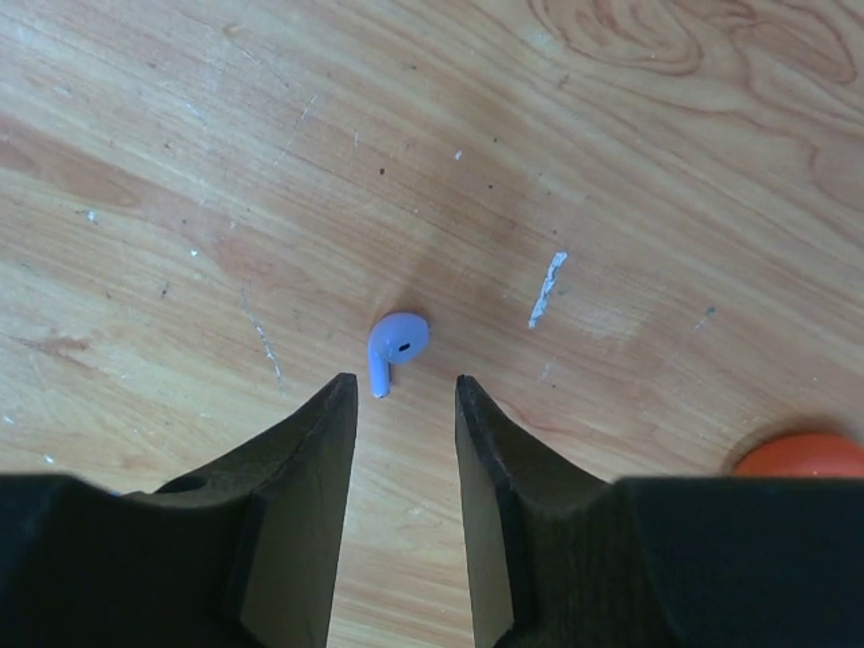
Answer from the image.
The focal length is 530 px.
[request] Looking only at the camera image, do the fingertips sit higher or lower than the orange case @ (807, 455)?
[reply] higher
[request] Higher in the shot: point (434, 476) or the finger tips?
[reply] the finger tips
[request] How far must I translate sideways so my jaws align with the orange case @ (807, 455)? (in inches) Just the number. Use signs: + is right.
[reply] 5.2
